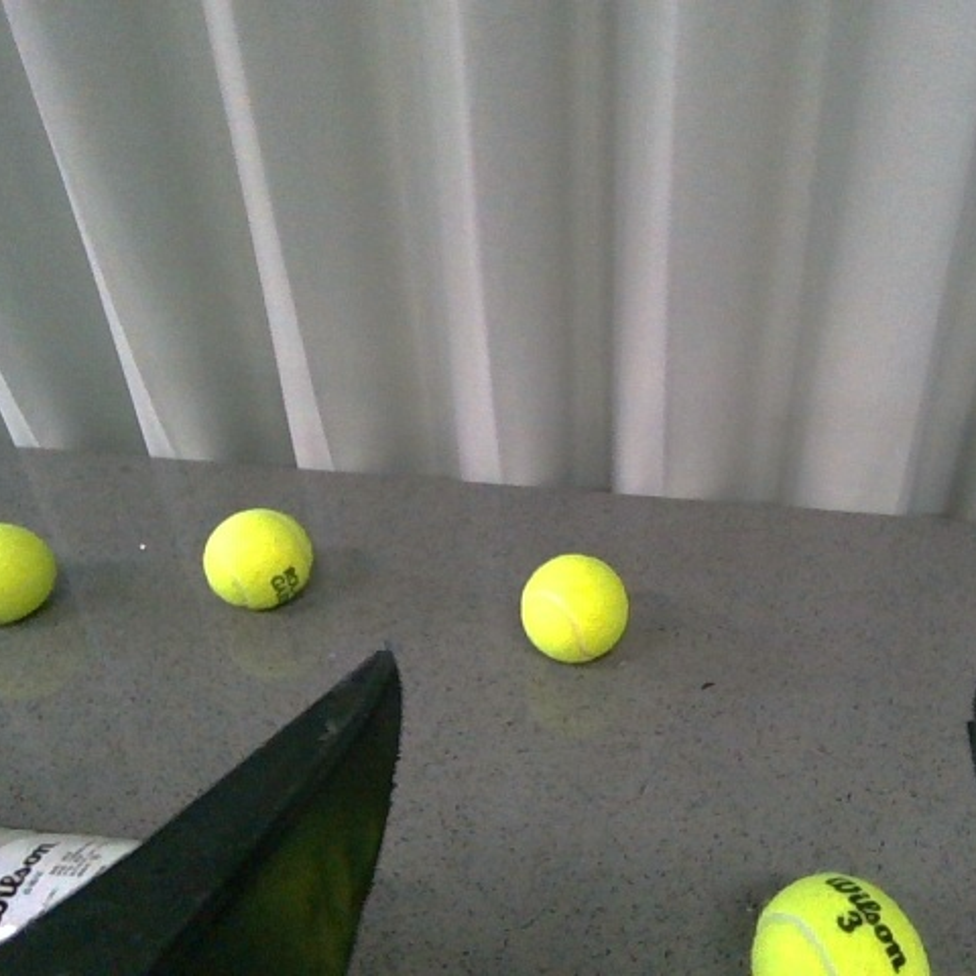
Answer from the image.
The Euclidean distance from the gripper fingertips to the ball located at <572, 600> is 40 cm.
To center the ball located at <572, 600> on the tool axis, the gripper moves 3 cm to the left and 24 cm down.
